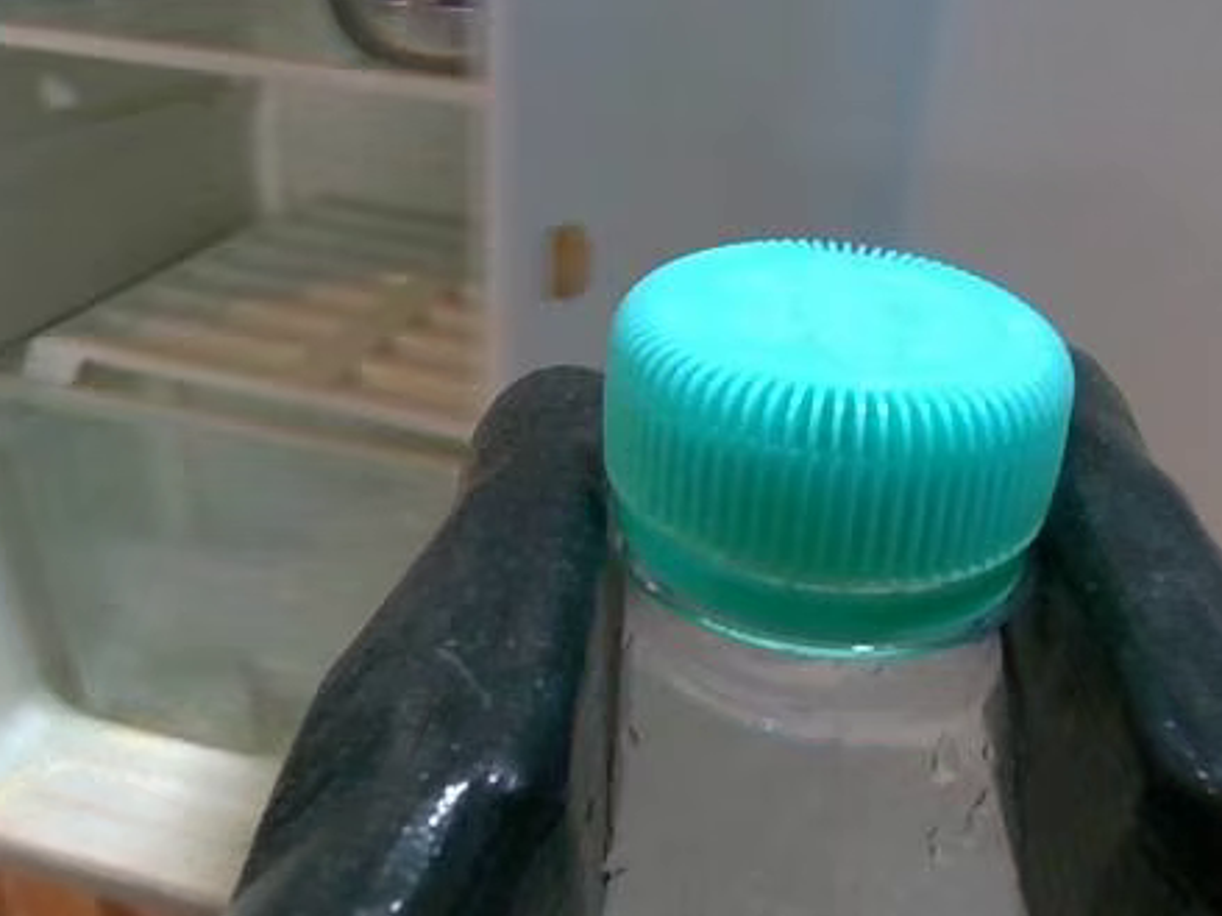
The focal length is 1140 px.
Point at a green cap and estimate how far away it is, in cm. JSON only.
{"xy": [839, 421], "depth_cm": 6.2}
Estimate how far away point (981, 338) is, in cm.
7.1
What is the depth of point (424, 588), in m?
0.065
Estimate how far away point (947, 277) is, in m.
0.081
